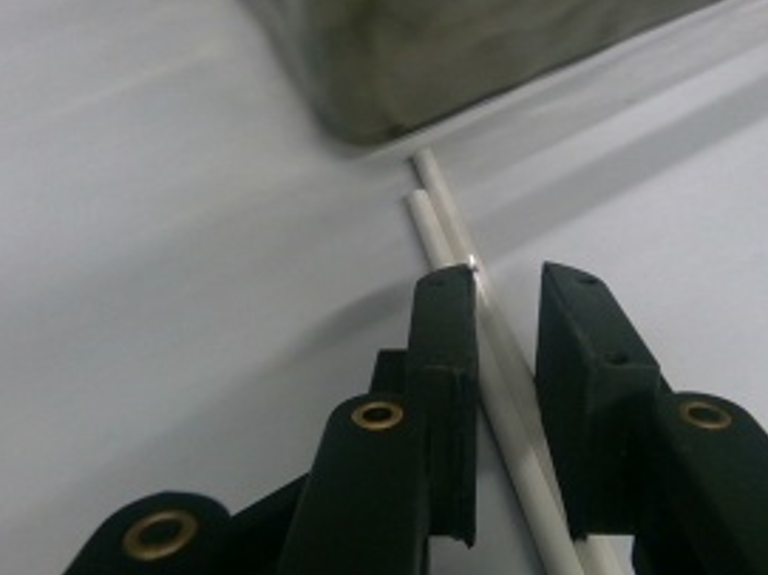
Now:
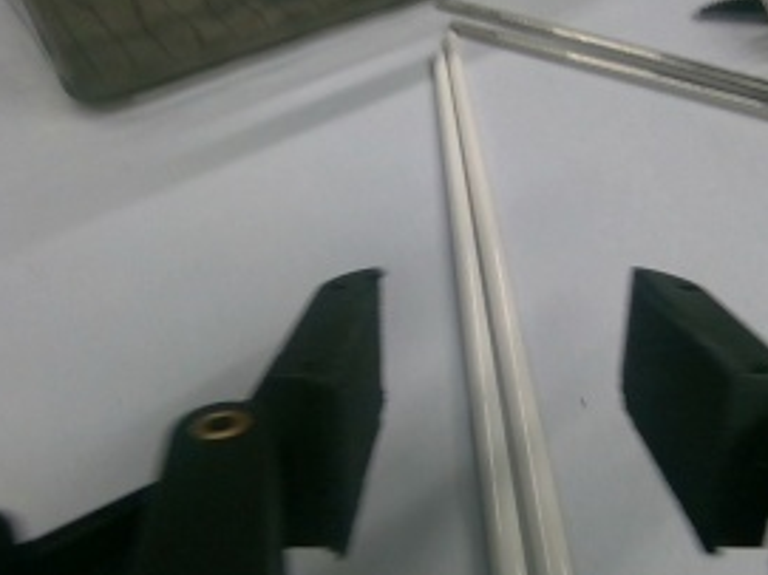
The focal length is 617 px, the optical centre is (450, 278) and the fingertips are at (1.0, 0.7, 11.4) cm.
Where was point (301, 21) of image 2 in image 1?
[623, 22]
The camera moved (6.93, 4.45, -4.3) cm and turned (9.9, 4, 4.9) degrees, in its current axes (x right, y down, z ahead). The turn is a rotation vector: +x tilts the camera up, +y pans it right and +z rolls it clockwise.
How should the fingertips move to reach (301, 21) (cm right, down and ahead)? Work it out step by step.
Same point in image 1: (623, 22)
Lens distortion: small
Corrected for the turn = (623, 22) rotated by (-9.9, -4, -4.9) degrees = (553, 132)
Disparity in x = 553 - 301 = 252 px
Pixels from centre = 553 - 450 = 103 px
Depth = (focal length * move right - pixels from centre * move ahead) / disparity = (617 * 6.93 - 103 * (-4.3)) / 252 = (4275.81 - (-442.9)) / 252 = 4718.71 / 252 = 18.7 cm
Right of the camera = (x - centre x) * depth / focal length = (301 - 450) * 18.7 / 617 = -4.5 cm
Down from the camera = (y - centre y) * depth / focal length = (21 - 278) * 18.7 / 617 = -7.8 cm
From the fingertips = (right, down, depth) - fingertips = (-4.5, -7.8, 18.7) - (1.0, 0.7, 11.4) = (-5.5, -8.5, 7.3) cm
Between the fingers? no
